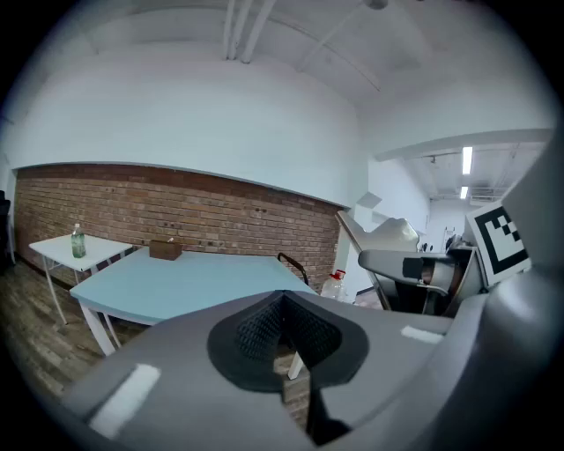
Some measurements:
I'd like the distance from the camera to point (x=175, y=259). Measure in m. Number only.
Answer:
0.77
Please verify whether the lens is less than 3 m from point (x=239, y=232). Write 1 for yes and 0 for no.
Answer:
1
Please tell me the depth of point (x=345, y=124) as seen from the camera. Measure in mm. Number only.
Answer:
1441
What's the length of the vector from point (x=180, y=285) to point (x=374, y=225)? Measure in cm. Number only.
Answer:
247
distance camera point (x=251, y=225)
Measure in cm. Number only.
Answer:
121
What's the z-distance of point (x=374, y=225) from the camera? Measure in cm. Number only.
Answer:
191
